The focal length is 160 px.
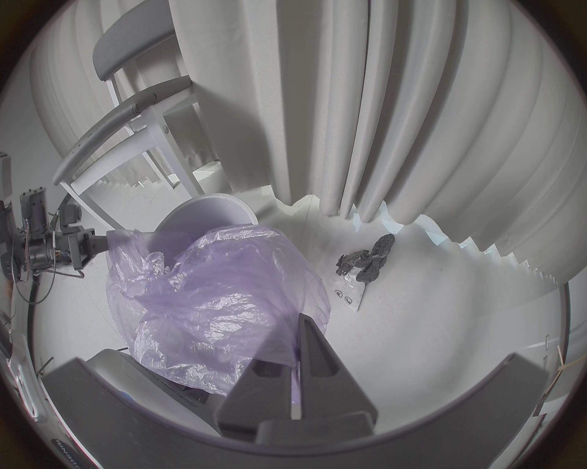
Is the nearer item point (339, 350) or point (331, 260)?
point (339, 350)

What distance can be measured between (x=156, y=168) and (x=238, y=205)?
25.18 inches

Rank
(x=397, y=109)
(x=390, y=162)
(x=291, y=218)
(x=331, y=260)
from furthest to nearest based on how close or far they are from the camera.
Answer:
(x=291, y=218)
(x=331, y=260)
(x=390, y=162)
(x=397, y=109)

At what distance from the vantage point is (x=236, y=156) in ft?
1.51

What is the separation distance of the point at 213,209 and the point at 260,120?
29.2 cm

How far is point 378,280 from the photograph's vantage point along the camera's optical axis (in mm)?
422

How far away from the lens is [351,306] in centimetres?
36.8

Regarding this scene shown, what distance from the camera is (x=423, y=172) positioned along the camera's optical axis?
0.33m

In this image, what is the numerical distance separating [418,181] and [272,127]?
0.41m

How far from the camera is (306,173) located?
470 mm

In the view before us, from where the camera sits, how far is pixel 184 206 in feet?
0.90

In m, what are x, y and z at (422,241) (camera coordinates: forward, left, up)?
(0.476, -0.474, -0.020)

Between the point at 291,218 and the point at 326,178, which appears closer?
the point at 326,178

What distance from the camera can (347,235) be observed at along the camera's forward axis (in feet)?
1.64

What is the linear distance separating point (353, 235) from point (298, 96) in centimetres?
41.7

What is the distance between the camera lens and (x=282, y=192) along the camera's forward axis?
1.622 feet

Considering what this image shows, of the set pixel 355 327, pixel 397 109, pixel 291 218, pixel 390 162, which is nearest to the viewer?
pixel 397 109

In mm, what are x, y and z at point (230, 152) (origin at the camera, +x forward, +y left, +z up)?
(444, 197, 262)

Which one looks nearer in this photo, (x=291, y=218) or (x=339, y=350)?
(x=339, y=350)

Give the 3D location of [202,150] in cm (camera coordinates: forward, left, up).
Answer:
(62.5, 42.9, 39.9)

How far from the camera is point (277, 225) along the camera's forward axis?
21.43 inches

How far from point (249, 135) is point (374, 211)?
0.44 m

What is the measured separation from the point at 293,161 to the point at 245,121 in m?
0.18
